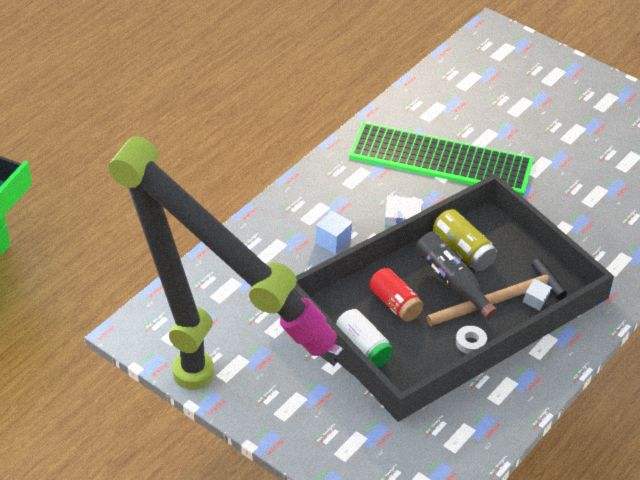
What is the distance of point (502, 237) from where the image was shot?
339.0 cm

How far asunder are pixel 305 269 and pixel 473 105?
28.28 inches

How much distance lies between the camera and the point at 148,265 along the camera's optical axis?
430.1cm

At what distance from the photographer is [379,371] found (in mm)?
3011

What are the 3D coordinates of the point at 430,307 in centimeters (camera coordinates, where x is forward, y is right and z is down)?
(323.3, 24.5, 14.9)

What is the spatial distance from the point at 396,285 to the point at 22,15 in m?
2.444

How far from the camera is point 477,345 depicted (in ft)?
10.285

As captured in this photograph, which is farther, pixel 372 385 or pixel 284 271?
pixel 372 385

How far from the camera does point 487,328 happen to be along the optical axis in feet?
10.480

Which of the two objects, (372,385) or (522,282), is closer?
(372,385)

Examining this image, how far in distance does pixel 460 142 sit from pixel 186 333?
1000mm

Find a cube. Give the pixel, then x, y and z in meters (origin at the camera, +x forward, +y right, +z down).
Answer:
[333, 232], at (3.310, 0.031, -0.017)

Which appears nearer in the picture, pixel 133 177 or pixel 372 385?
pixel 133 177

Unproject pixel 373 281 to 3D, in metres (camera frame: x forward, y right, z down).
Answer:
(3.220, 0.118, 0.091)

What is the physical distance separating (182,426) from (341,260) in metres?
0.897

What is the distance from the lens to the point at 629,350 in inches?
162.02

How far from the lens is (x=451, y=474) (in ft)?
9.603

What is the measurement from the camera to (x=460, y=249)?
3.294m
